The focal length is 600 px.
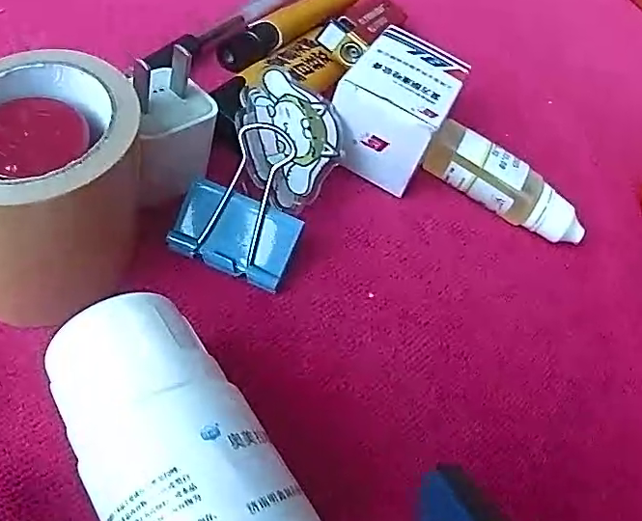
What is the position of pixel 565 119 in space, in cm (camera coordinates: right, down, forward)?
(11.8, -6.8, 26.2)

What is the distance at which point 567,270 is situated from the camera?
0.199 meters

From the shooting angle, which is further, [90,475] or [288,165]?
[288,165]

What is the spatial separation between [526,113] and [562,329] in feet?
0.369

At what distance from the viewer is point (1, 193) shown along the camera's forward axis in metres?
0.099

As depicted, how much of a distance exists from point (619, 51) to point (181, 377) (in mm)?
367

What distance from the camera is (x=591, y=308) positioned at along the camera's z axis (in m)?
0.192

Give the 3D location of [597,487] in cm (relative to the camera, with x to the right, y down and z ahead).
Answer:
(8.4, 6.2, 15.2)

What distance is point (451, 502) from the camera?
0.097 metres

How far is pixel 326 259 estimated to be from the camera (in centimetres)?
17.1

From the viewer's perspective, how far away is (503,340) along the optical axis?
6.77 inches

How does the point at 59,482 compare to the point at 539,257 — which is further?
the point at 539,257

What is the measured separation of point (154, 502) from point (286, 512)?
0.022 m

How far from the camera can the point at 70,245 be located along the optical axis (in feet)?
0.379

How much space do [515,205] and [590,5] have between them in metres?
0.288

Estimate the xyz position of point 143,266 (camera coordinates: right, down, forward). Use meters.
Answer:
(-0.047, 0.001, 0.152)

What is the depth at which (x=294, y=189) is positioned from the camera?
0.537 ft

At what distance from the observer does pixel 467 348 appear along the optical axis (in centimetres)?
16.6

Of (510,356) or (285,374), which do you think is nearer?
(285,374)

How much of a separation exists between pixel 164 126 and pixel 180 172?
0.016m

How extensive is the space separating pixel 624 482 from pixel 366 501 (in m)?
0.087

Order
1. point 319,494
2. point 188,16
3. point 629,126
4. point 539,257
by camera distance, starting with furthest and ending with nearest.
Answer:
1. point 629,126
2. point 188,16
3. point 539,257
4. point 319,494

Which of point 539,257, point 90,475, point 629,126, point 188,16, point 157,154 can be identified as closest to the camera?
point 90,475
